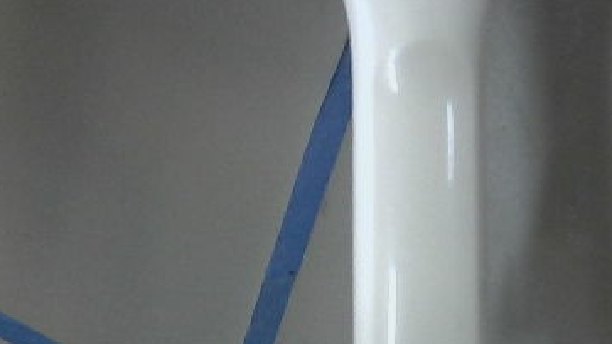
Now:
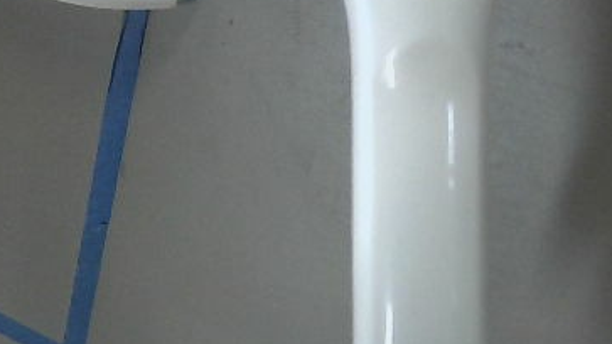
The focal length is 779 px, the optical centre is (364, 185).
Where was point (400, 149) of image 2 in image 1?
moved
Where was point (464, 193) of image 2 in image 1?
moved
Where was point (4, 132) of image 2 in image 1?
[177, 164]
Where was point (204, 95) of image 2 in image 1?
hidden
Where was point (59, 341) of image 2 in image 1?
out of view
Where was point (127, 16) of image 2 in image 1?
hidden
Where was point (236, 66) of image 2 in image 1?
[488, 80]
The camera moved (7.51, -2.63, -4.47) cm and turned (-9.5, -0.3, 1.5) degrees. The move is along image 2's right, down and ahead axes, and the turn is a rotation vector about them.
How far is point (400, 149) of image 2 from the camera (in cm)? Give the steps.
Same point in image 1: it moved, so can't triangulate
Estimated depth ≈ 12.8 cm
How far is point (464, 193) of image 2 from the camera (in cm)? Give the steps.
Same point in image 1: it moved, so can't triangulate
Estimated depth ≈ 12.8 cm
